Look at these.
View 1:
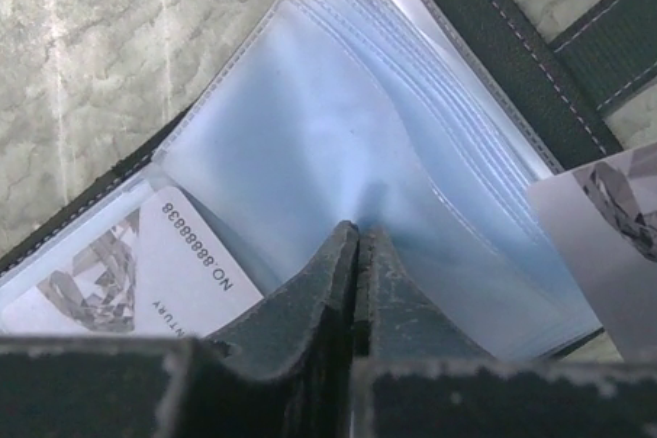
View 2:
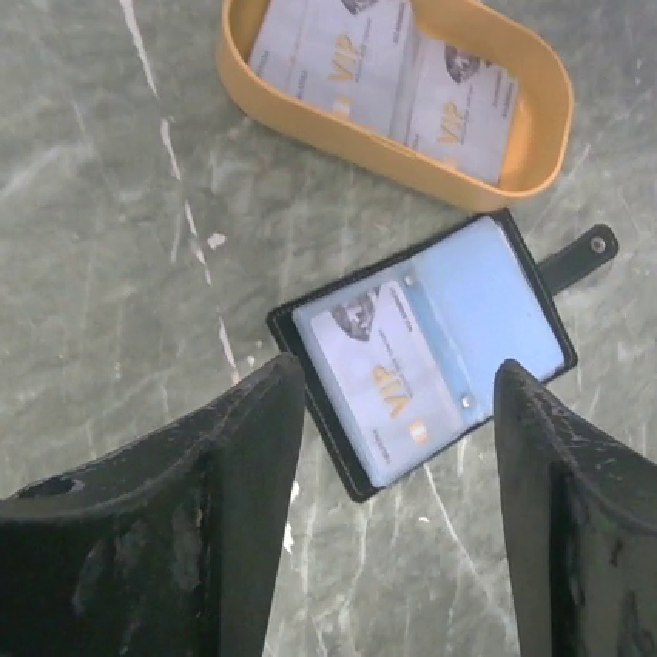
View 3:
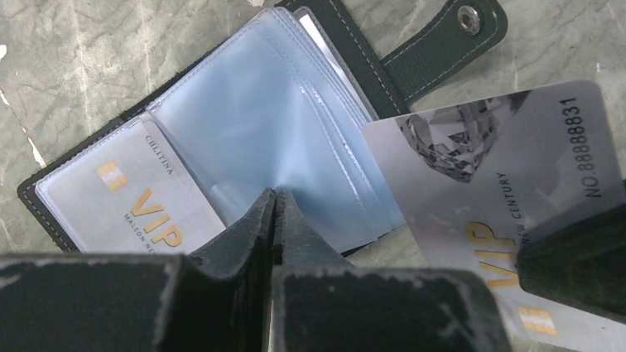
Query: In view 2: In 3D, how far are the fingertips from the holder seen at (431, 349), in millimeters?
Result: 202
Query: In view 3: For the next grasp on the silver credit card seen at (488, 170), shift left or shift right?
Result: right
